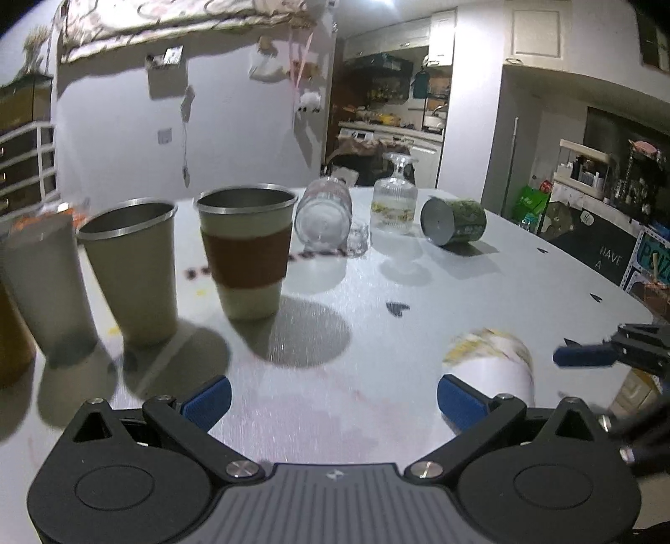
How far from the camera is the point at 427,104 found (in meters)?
2.260

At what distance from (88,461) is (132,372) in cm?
18.0

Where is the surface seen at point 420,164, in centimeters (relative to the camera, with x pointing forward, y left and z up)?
(215.6, -65.7, 107.3)

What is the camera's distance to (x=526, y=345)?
0.888ft

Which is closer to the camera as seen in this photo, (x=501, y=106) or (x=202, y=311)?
(x=202, y=311)

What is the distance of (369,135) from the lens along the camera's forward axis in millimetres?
2668

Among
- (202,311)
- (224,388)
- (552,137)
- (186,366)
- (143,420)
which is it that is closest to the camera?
(143,420)

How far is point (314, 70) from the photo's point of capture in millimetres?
1014

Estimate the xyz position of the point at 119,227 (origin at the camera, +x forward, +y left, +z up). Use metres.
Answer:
(0.214, 0.181, 0.066)

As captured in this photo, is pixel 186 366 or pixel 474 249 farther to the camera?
pixel 474 249

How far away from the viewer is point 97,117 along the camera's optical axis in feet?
2.449

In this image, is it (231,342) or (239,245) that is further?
(231,342)

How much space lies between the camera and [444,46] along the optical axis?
156.3 cm

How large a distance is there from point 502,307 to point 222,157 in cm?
115.0

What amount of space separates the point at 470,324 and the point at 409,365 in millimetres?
98

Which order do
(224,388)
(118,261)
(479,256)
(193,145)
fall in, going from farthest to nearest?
(193,145), (479,256), (118,261), (224,388)

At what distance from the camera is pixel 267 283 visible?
251 millimetres

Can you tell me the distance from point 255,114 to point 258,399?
1199mm

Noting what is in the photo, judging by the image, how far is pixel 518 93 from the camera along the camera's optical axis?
4.550 feet

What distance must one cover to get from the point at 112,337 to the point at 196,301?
0.307 feet

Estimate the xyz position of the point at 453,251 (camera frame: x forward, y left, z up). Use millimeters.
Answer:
(451, -182, 82)

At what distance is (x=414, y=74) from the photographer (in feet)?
8.024

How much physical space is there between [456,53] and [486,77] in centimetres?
35.4
